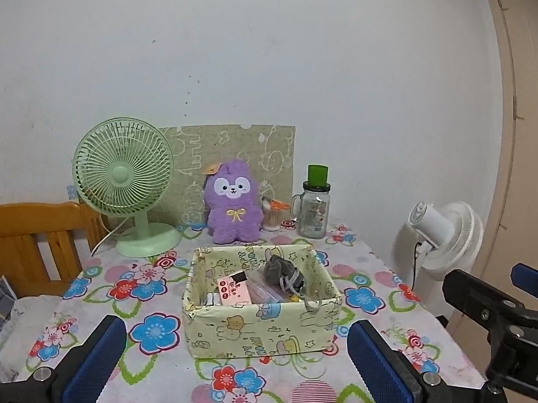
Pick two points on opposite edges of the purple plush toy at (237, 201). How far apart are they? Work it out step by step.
True size ≈ 14.0 cm
Edges: (205, 206), (260, 198)
Size in the image = √((260 - 205)² + (206 - 198)²) = 56 px
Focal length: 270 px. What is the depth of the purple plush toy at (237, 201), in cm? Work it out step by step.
Depth = focal length · true size / size in the image = 270 · 14.0 / 56 = 67.5 cm
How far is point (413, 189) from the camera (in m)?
0.797
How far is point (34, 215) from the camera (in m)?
0.671
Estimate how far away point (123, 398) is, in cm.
27.5
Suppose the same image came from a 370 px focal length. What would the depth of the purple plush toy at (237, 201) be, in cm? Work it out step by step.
Depth = focal length · true size / size in the image = 370 · 14.0 / 56 = 92.5 cm
